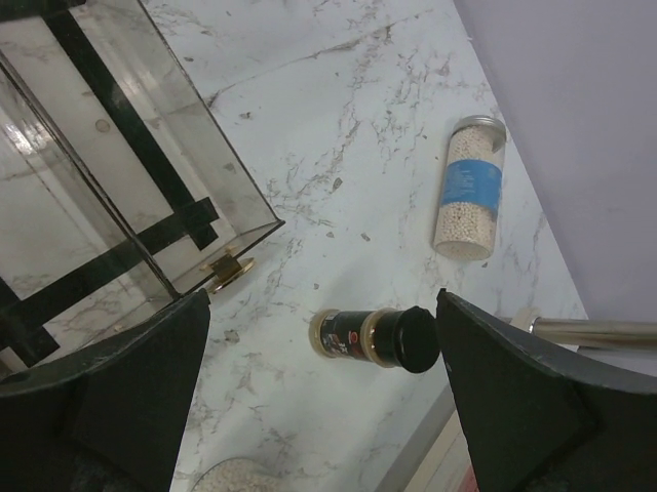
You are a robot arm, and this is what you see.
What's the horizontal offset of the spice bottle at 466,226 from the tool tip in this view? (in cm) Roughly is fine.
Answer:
right by 14 centimeters
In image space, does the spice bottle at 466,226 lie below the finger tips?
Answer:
no
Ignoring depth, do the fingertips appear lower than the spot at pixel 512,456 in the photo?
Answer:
no
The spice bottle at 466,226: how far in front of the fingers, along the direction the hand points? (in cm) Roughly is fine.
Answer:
about 19 centimeters
